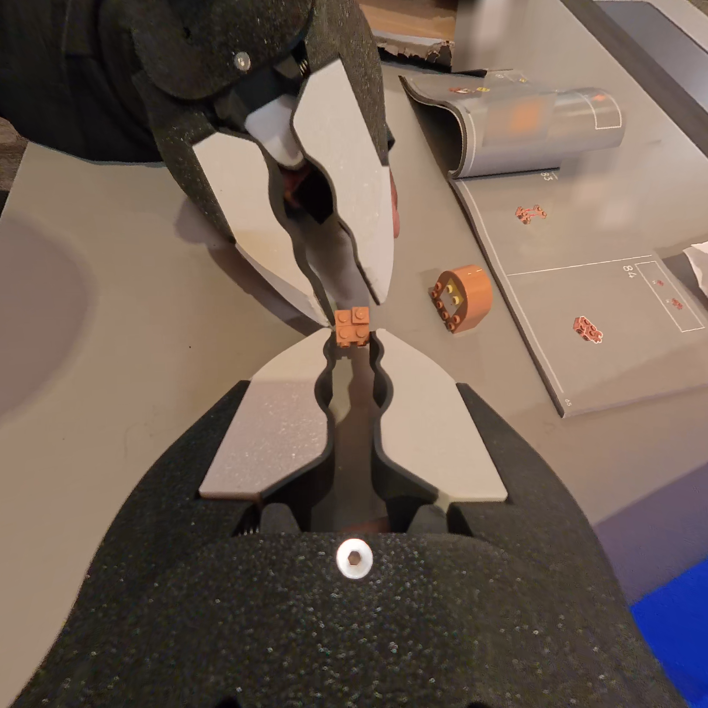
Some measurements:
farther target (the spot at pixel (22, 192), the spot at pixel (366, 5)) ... spot at pixel (366, 5)
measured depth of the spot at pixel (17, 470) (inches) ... 5
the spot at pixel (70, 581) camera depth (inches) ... 5
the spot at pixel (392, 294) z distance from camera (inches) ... 8
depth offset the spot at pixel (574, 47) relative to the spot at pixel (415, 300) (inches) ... 6
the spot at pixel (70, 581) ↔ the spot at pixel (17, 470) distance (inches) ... 2
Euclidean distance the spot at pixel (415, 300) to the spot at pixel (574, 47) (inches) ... 16
